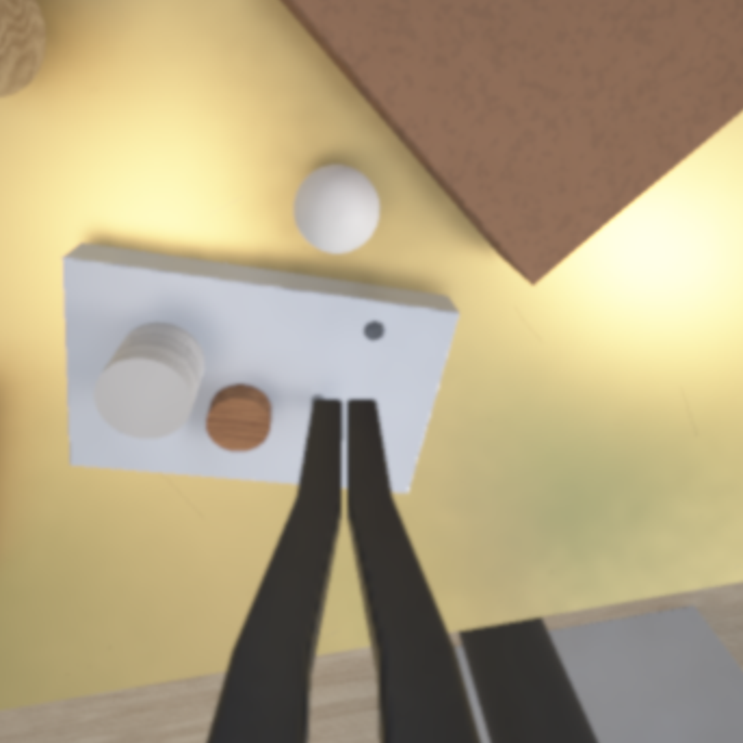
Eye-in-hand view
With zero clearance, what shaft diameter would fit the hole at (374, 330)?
0.8 centimeters
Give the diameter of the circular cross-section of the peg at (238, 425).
2.4 centimeters
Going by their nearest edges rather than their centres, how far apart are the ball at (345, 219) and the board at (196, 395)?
1.5 centimeters
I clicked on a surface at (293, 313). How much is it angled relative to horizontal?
0°
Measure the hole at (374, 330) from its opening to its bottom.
1.0 centimeters
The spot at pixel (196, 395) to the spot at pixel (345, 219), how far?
7.8 centimeters
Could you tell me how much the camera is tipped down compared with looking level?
60°
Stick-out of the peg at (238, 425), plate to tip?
1.0 centimeters
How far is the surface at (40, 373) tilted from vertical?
90°
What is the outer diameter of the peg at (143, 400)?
3.1 centimeters
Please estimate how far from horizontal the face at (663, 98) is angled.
0°
